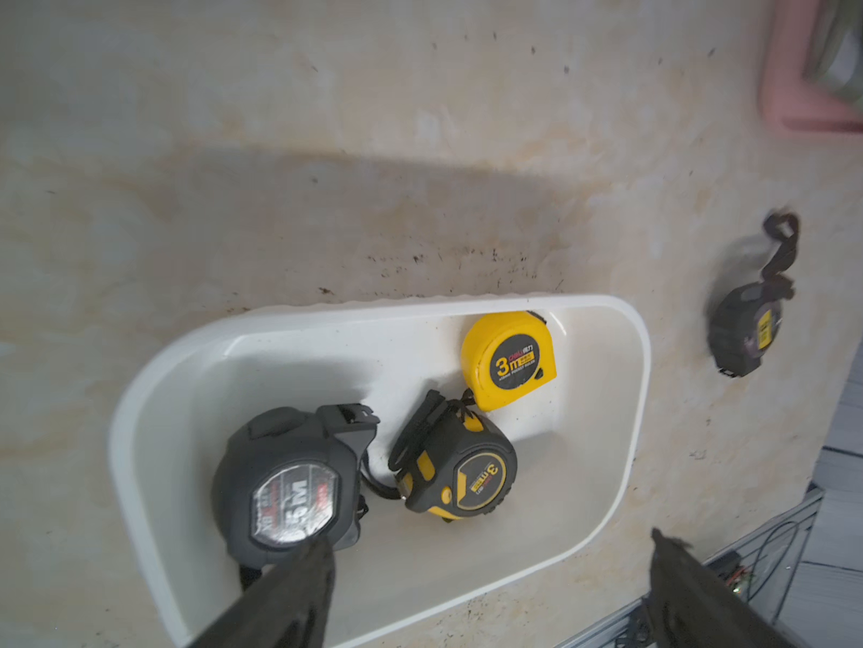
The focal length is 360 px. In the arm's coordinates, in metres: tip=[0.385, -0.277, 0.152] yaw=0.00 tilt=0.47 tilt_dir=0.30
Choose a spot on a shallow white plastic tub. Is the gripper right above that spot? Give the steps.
Shallow white plastic tub: pixel (369, 354)
Where the gripper would land: (375, 361)
Gap right in the image ~ -0.004 m
Gap up in the image ~ 0.005 m
Image right, in the arm's axes = (cos(yaw), sin(yaw)) = (cos(0.00), sin(0.00)) = (1.000, 0.000)
Image up, in the arm's axes = (-sin(yaw), cos(yaw)) = (0.000, 1.000)
Move = gap right * image right + gap up * image up = -0.004 * (1.000, 0.000) + 0.005 * (0.000, 1.000) = (-0.004, 0.005) m
Goal = tip + move = (0.385, -0.277) + (-0.004, 0.005) = (0.381, -0.272) m
Distance to move = sqrt((-0.004)**2 + 0.005**2) = 0.006 m
Lined up (within 0.02 m)? 0.006 < 0.02, so yes
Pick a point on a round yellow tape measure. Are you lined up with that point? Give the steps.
Round yellow tape measure: pixel (509, 347)
Where the gripper would land: (375, 361)
Gap right in the image ~ 0.072 m
Gap up in the image ~ 0.007 m
Image right, in the arm's axes = (cos(yaw), sin(yaw)) = (cos(0.00), sin(0.00)) = (1.000, 0.000)
Image up, in the arm's axes = (-sin(yaw), cos(yaw)) = (0.000, 1.000)
Move = gap right * image right + gap up * image up = 0.072 * (1.000, 0.000) + 0.007 * (0.000, 1.000) = (0.072, 0.007) m
Goal = tip + move = (0.385, -0.277) + (0.072, 0.007) = (0.457, -0.270) m
Distance to move = sqrt(0.072**2 + 0.007**2) = 0.072 m
Lined up (within 0.02 m)? 0.072 >= 0.02, so no
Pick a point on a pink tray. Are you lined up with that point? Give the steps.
Pink tray: pixel (800, 109)
Where the gripper would land: (375, 361)
Gap right in the image ~ 0.331 m
Gap up in the image ~ 0.145 m
Image right, in the arm's axes = (cos(yaw), sin(yaw)) = (cos(0.00), sin(0.00)) = (1.000, 0.000)
Image up, in the arm's axes = (-sin(yaw), cos(yaw)) = (0.000, 1.000)
Move = gap right * image right + gap up * image up = 0.331 * (1.000, 0.000) + 0.145 * (0.000, 1.000) = (0.331, 0.145) m
Goal = tip + move = (0.385, -0.277) + (0.331, 0.145) = (0.716, -0.132) m
Distance to move = sqrt(0.331**2 + 0.145**2) = 0.361 m
Lined up (within 0.02 m)? 0.361 >= 0.02, so no
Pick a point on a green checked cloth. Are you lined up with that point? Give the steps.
Green checked cloth: pixel (843, 68)
Where the gripper would land: (375, 361)
Gap right in the image ~ 0.339 m
Gap up in the image ~ 0.167 m
Image right, in the arm's axes = (cos(yaw), sin(yaw)) = (cos(0.00), sin(0.00)) = (1.000, 0.000)
Image up, in the arm's axes = (-sin(yaw), cos(yaw)) = (0.000, 1.000)
Move = gap right * image right + gap up * image up = 0.339 * (1.000, 0.000) + 0.167 * (0.000, 1.000) = (0.339, 0.167) m
Goal = tip + move = (0.385, -0.277) + (0.339, 0.167) = (0.724, -0.110) m
Distance to move = sqrt(0.339**2 + 0.167**2) = 0.378 m
Lined up (within 0.02 m)? 0.378 >= 0.02, so no
